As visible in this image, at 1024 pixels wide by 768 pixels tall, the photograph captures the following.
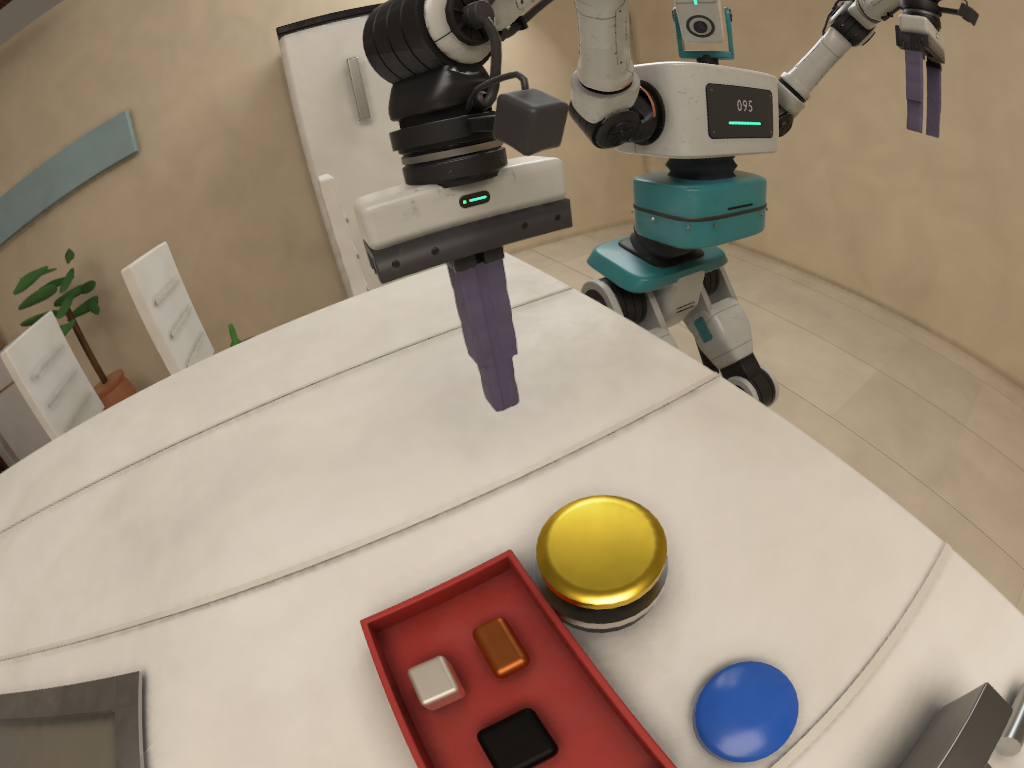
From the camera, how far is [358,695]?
10.12 inches

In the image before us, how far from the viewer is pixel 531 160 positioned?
0.800 ft

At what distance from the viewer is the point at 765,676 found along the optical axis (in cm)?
21.1

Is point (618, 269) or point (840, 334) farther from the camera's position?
point (840, 334)

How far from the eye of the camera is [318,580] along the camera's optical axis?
1.147 feet

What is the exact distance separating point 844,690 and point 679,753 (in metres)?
0.13

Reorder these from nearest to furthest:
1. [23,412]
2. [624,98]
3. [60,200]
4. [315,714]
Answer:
[315,714], [624,98], [60,200], [23,412]

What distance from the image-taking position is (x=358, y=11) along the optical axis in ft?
4.96

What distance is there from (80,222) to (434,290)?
9.460 ft

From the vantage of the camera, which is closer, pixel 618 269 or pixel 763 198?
pixel 763 198

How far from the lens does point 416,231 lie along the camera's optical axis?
227 mm

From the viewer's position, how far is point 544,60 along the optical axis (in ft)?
8.35

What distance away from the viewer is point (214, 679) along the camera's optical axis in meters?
0.26

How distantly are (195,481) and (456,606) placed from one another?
17.34 inches

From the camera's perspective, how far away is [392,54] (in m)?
0.18

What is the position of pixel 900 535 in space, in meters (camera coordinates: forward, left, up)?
(0.268, -0.361, -0.141)

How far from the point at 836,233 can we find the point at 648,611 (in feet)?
9.18

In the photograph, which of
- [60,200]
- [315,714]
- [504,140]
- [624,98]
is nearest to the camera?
[504,140]

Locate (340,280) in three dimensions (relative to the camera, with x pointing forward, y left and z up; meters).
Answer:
(2.763, 1.183, 0.714)

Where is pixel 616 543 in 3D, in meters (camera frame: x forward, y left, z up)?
(0.289, -0.075, -0.114)

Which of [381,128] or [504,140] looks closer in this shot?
[504,140]

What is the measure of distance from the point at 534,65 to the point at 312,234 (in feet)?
6.51

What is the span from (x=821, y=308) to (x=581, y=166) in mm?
2100
